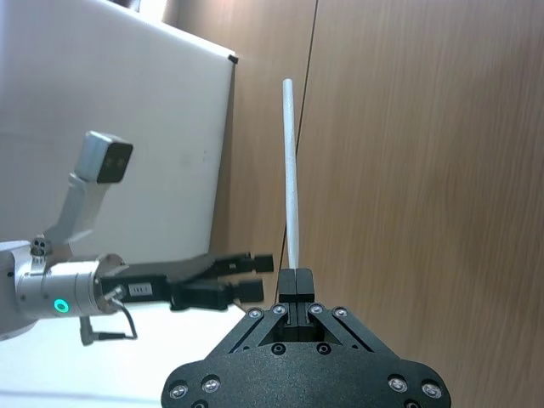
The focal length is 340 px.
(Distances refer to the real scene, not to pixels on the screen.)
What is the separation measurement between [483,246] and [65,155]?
0.88m

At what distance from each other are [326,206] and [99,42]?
697 millimetres

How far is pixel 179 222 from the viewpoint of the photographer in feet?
3.25

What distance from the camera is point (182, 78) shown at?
3.122 feet

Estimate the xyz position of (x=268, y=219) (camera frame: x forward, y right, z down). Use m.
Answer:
(0.813, -0.010, 0.040)

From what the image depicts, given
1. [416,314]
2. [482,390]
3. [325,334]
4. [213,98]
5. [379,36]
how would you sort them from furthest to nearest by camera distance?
[213,98], [379,36], [416,314], [482,390], [325,334]

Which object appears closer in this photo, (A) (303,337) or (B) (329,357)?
(B) (329,357)

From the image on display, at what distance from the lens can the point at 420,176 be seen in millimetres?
486

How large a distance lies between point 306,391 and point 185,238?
949 mm

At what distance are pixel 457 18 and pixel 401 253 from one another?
34.0 centimetres

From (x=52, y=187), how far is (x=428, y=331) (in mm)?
854

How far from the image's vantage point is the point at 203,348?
2.127ft

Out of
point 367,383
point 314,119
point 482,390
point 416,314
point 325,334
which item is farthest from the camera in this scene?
point 314,119

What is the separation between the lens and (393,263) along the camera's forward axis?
513 millimetres

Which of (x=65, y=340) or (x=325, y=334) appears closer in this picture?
(x=325, y=334)

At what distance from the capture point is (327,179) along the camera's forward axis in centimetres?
64.9

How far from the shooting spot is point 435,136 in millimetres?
471

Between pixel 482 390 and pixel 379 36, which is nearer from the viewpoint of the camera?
pixel 482 390

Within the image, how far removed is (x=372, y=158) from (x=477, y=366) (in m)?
0.33

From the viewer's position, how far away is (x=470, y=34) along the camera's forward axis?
441 mm

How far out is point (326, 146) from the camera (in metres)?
0.66

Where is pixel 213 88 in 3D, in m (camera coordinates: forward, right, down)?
(1.010, -0.177, -0.346)

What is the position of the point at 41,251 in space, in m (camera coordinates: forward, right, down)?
(0.336, -0.234, 0.048)
